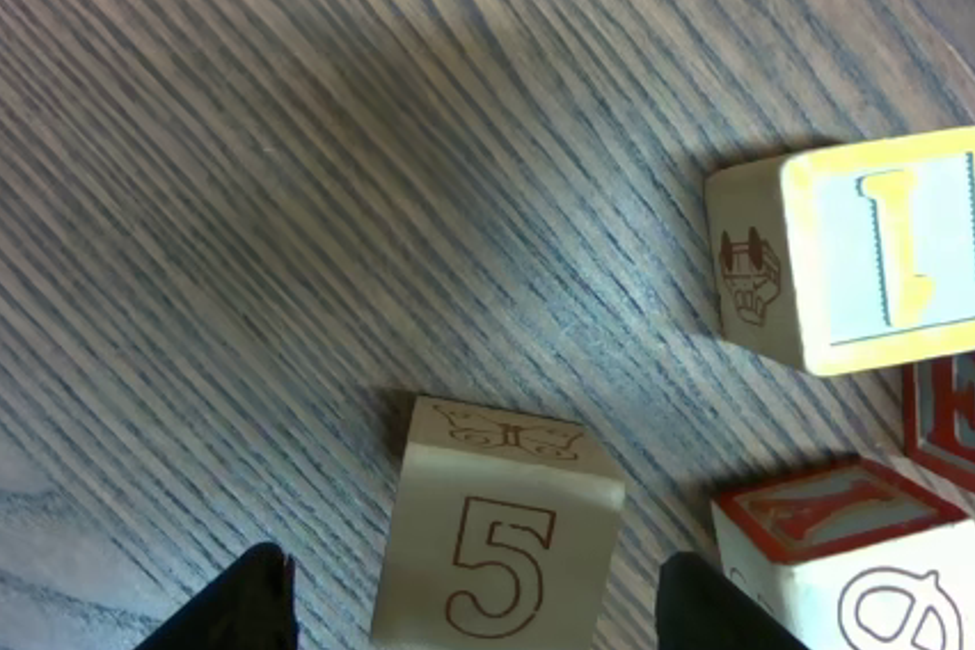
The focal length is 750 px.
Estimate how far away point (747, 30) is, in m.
0.123
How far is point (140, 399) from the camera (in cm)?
12.4
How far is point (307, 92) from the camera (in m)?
0.120
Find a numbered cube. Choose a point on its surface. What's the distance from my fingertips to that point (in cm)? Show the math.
Where the fingertips would meet: pixel (493, 588), depth ≈ 9.5 cm
Numbered cube: pixel (509, 504), depth ≈ 9.8 cm
Forward = object depth - fingertip depth = 9.8 - 9.5 = 0.3 cm
Right of the fingertips ≈ 0.2 cm
Down from the fingertips ≈ -1.0 cm
Total distance = sqrt(forward^2 + right^2 + down^2) = sqrt(0.3^2 + 0.2^2 + (-1.0)^2) = 1.1 cm
